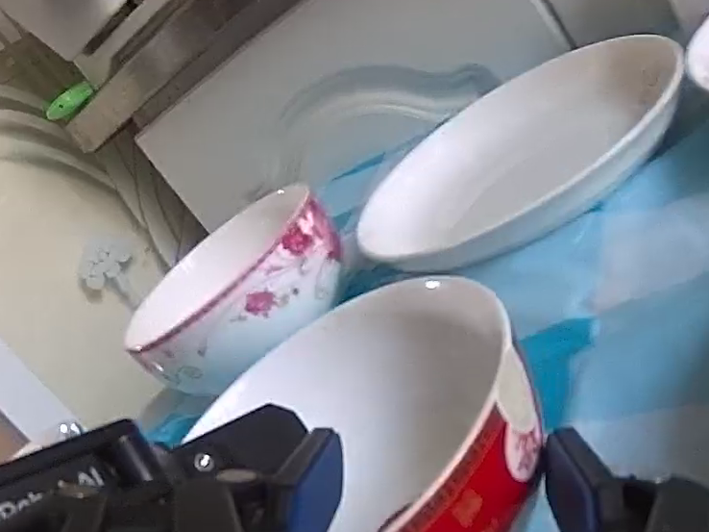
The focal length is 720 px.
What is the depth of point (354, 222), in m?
0.460
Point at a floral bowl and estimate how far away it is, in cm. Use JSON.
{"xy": [265, 273], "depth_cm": 29.9}
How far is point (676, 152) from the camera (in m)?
0.284
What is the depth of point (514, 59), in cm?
48.2
